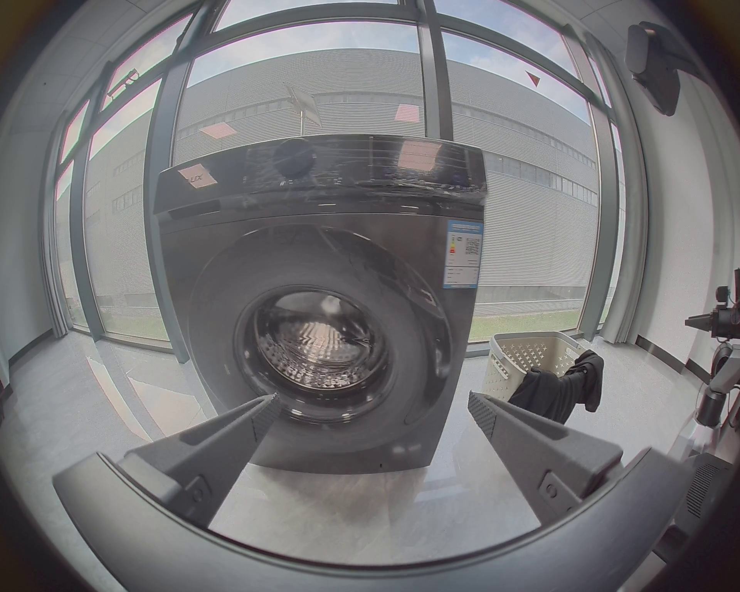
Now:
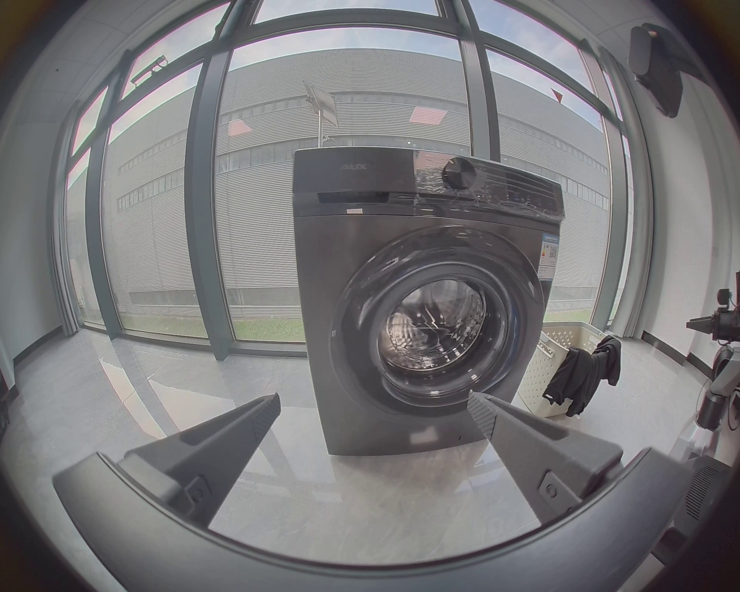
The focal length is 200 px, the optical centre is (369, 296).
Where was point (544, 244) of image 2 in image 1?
[451, 235]
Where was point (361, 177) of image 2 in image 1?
[198, 188]
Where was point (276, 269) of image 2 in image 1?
hidden
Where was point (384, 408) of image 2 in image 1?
[276, 426]
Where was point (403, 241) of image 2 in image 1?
[237, 250]
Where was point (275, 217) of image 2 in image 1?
hidden
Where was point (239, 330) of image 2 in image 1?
hidden
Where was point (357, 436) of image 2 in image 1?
[264, 449]
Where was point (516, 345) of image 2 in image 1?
[424, 372]
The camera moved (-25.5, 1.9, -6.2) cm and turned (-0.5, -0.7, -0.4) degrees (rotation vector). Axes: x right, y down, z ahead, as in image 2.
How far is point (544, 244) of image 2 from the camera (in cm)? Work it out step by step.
Same point in image 1: (451, 235)
Lens distortion: too large to triangulate
Depth ≈ 34.8 cm
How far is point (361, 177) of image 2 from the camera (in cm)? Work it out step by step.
Same point in image 1: (198, 188)
Lens distortion: too large to triangulate
Depth ≈ 29.8 cm
